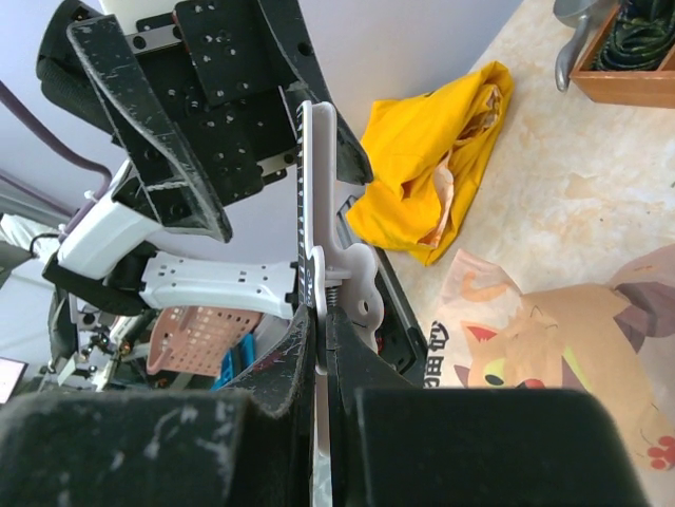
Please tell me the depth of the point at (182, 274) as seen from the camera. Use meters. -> 0.516 m.
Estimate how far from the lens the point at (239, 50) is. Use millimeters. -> 215 mm.
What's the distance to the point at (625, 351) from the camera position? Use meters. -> 0.262 m.
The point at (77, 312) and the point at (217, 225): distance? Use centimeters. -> 68.7 cm.
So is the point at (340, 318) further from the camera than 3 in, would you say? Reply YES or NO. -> YES.
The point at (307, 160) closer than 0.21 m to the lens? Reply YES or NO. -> YES.
